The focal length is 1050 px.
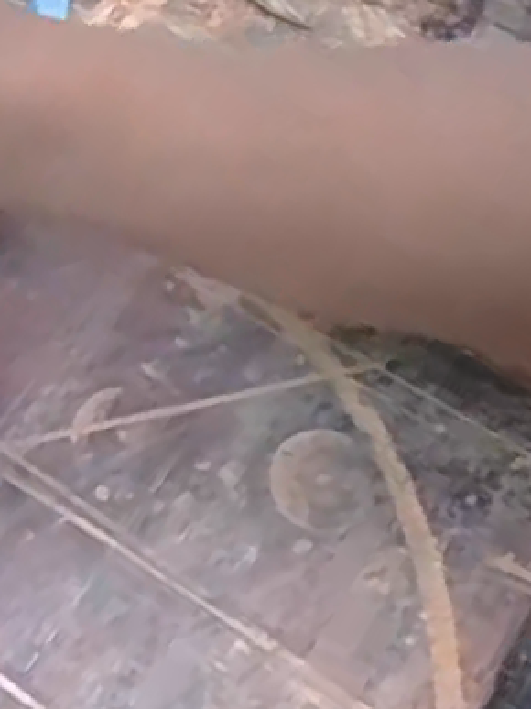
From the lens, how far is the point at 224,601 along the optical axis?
0.959 ft

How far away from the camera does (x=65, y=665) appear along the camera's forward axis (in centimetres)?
28.5

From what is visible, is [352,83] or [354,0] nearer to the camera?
[352,83]

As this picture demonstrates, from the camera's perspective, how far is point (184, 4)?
0.384 meters

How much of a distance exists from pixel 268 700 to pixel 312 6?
23.8 centimetres

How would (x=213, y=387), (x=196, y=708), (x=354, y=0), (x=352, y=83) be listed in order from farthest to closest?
(x=354, y=0), (x=213, y=387), (x=196, y=708), (x=352, y=83)

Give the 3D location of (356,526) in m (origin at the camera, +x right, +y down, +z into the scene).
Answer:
(0.024, 0.046, 0.302)

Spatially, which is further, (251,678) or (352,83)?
(251,678)

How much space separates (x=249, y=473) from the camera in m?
0.308

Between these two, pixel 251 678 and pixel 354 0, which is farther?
pixel 354 0

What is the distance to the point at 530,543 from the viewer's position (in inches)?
11.86

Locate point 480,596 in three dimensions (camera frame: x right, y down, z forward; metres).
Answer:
(0.056, 0.063, 0.295)

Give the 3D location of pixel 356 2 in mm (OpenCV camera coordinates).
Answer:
(34, -131, 385)

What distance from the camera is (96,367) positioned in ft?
1.047

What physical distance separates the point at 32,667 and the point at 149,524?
48 mm

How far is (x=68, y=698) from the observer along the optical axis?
281 millimetres

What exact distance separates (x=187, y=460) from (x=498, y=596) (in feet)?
0.297

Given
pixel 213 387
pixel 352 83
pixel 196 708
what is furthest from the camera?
pixel 213 387

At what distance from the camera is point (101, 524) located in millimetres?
300

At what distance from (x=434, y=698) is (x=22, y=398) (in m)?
0.139

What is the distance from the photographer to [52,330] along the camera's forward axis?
1.060 feet

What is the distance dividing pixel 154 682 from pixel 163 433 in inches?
2.65

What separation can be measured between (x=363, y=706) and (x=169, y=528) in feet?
0.220
